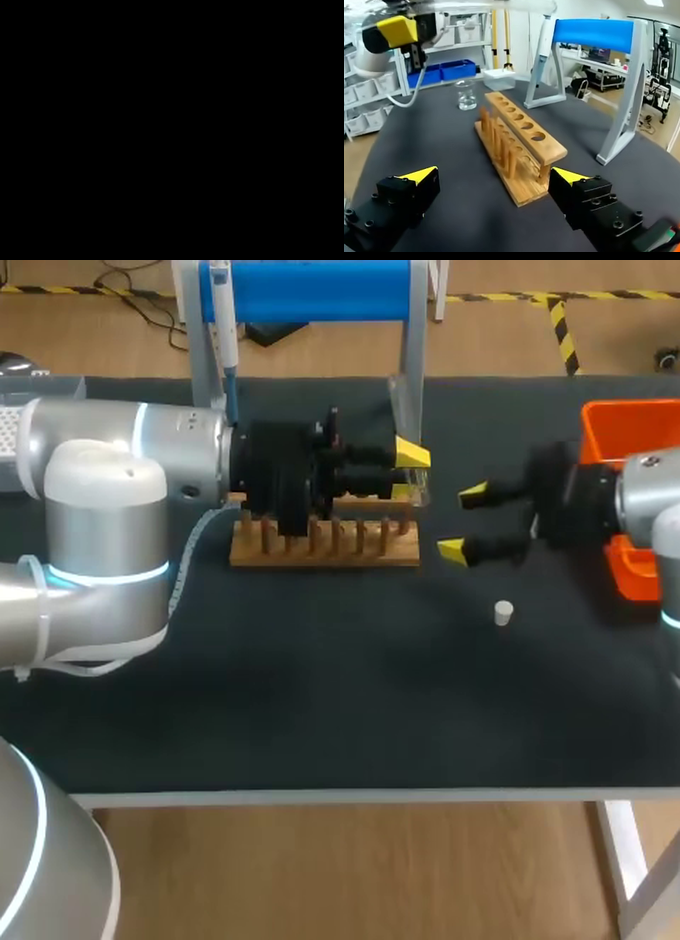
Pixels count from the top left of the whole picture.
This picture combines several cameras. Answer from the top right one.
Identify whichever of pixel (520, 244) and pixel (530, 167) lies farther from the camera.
pixel (530, 167)

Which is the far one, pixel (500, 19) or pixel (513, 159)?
pixel (500, 19)

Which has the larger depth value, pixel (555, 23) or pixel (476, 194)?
pixel (555, 23)

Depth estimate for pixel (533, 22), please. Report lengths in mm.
2318

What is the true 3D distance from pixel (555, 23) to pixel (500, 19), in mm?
2197

